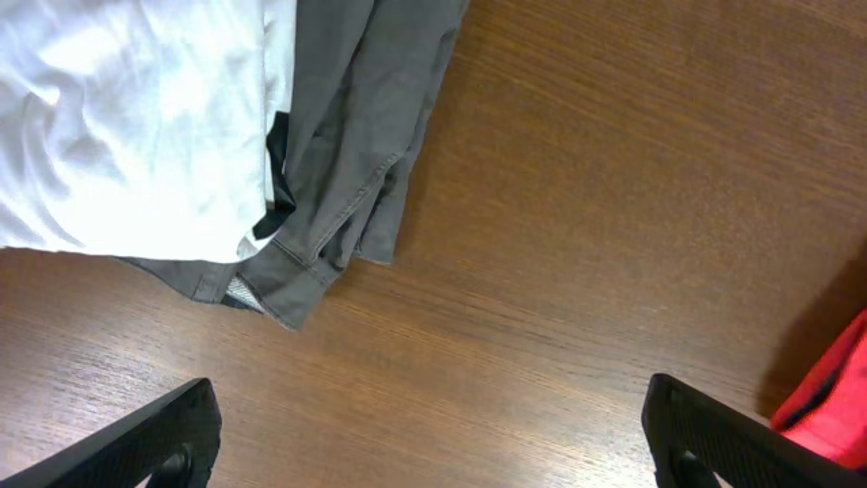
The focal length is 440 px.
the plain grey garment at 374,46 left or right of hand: left
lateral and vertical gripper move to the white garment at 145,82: left by 13.4 cm, up by 5.1 cm
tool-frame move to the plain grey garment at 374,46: left by 3.3 cm, up by 6.4 cm, forward by 19.7 cm
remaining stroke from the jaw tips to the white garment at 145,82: 14.4 cm
